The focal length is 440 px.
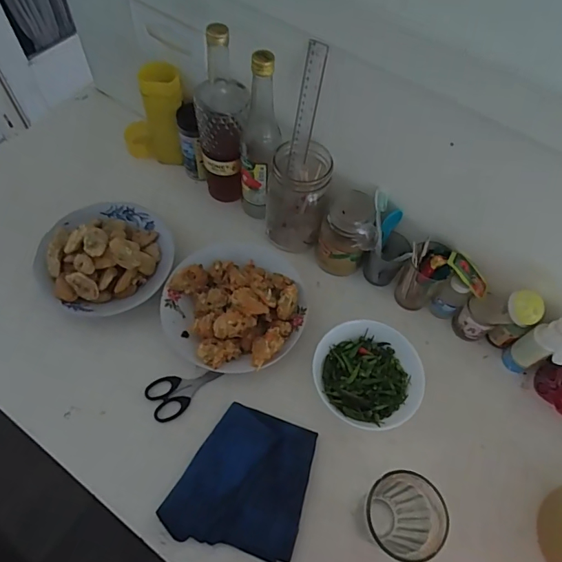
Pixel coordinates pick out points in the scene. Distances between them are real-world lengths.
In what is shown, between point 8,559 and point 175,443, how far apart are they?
3.115 feet

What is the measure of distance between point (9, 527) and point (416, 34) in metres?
1.419

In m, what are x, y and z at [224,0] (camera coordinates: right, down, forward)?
(-0.068, -0.342, 0.533)

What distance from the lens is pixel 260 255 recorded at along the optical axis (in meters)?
0.687

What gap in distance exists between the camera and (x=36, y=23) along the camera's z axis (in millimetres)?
1522

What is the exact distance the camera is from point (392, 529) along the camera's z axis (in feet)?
1.692

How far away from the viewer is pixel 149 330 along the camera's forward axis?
1.981ft

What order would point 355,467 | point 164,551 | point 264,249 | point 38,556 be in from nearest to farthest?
point 164,551 < point 355,467 < point 264,249 < point 38,556

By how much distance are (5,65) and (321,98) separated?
1439 mm

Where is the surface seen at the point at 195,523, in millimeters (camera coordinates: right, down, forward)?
(-99, 281, 505)

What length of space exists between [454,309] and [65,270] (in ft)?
1.857

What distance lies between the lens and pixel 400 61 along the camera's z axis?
48.9cm

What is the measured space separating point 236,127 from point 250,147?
0.109 feet

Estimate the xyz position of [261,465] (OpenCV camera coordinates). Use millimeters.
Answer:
(-24, 226, 537)

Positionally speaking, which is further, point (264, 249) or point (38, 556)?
point (38, 556)

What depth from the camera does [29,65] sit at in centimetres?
153.6

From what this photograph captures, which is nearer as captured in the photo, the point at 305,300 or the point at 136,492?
the point at 136,492

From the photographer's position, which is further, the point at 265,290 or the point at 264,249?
the point at 264,249

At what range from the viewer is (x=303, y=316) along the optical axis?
0.621m

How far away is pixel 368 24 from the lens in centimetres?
47.5

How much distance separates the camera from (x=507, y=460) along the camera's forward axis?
556 millimetres

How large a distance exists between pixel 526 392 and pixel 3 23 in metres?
1.768

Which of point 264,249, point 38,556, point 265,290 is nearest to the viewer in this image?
point 265,290
